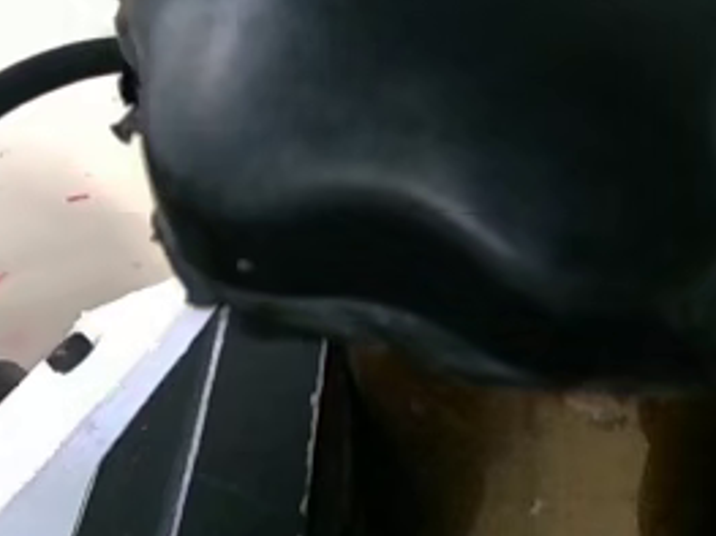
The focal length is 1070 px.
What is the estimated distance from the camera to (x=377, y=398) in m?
0.068

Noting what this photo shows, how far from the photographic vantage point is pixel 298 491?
61mm

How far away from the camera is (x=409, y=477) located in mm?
70

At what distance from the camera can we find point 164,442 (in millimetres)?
65

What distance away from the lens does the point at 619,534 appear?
0.070 meters

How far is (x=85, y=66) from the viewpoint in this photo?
0.165m

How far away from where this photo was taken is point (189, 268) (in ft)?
0.190
